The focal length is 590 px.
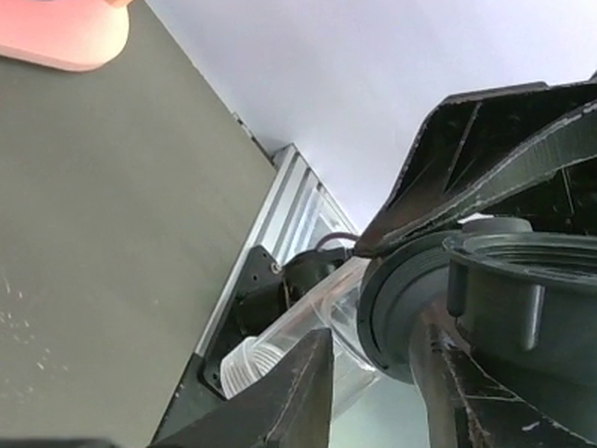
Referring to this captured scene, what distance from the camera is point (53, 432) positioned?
0.444 metres

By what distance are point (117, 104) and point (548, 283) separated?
575mm

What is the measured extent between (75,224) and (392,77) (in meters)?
0.425

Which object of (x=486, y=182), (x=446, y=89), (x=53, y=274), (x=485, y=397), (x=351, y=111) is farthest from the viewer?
(x=351, y=111)

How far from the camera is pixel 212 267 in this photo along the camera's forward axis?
65.1cm

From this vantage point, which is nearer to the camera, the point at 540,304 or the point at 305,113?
the point at 540,304

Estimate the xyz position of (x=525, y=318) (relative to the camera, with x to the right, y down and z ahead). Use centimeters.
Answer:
(4.6, 1.9, 11.3)

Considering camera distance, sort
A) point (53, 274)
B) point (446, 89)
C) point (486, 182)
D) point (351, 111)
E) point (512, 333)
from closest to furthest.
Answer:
1. point (512, 333)
2. point (486, 182)
3. point (53, 274)
4. point (446, 89)
5. point (351, 111)

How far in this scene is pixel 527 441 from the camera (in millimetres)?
75

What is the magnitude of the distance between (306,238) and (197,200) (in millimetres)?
205

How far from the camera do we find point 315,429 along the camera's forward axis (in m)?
0.100

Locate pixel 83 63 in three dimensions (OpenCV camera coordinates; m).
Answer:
(-0.194, -0.145, 0.572)

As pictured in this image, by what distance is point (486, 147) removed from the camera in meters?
0.231

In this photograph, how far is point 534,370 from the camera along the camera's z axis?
11.6 cm

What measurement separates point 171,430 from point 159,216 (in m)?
0.212

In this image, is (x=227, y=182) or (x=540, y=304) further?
(x=227, y=182)

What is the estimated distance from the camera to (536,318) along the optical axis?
0.112 meters

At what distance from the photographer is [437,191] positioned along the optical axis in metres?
0.220

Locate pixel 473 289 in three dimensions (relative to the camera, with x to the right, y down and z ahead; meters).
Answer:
(0.039, 0.015, 0.126)

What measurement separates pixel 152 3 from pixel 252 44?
0.123 metres

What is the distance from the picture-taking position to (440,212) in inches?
8.30

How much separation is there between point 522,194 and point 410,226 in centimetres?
7.3

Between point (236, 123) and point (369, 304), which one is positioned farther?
point (236, 123)
